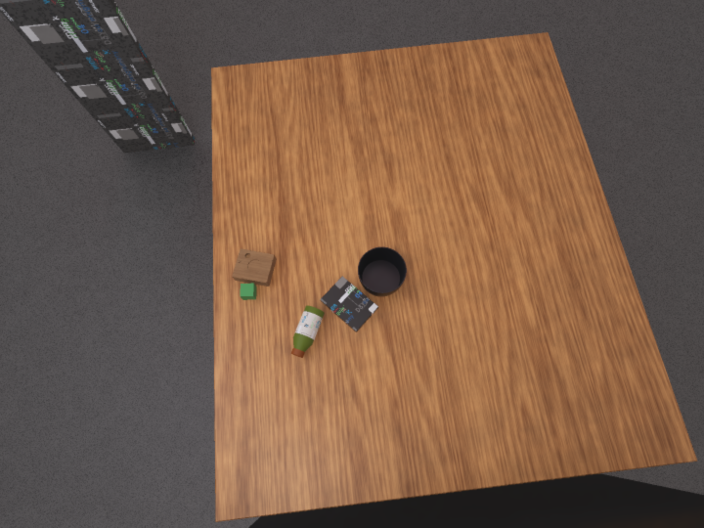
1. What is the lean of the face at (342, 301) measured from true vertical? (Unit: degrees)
approx. 90°
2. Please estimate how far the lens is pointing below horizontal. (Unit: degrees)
approx. 70°
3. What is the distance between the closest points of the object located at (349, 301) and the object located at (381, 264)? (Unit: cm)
approx. 1.0 centimetres
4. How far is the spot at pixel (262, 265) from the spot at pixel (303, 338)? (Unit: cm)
approx. 21.7 centimetres
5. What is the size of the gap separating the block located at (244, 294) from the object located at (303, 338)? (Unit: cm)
approx. 12.8 centimetres
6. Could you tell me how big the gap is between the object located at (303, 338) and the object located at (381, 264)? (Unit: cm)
approx. 11.2 centimetres
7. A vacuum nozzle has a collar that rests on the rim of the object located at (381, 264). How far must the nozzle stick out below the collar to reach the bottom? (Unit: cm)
approx. 6.4 centimetres
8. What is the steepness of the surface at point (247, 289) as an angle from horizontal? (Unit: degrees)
approx. 1°
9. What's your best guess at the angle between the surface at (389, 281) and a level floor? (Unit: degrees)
approx. 0°
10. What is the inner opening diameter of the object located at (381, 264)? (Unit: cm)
approx. 11.2 centimetres
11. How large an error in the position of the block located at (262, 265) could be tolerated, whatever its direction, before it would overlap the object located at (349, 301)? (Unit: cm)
approx. 13.6 centimetres
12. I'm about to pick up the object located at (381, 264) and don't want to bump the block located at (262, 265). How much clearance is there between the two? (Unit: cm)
approx. 21.6 centimetres
